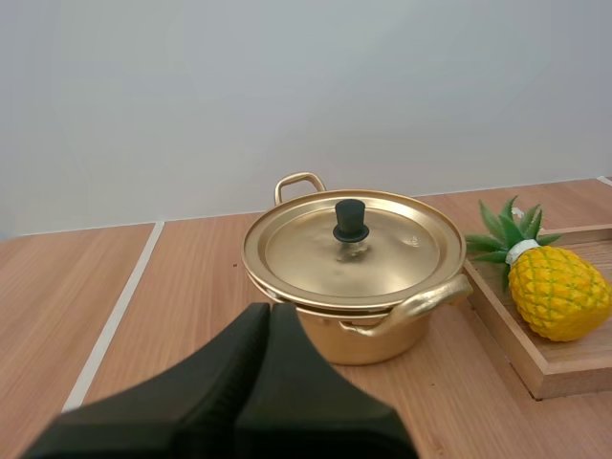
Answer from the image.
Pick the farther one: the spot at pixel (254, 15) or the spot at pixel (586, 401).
The spot at pixel (254, 15).
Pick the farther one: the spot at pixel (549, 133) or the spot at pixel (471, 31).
The spot at pixel (549, 133).
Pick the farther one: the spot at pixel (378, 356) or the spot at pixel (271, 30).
The spot at pixel (271, 30).
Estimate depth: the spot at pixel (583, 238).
37.4 centimeters.
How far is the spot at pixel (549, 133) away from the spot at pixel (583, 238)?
18.0 centimeters.
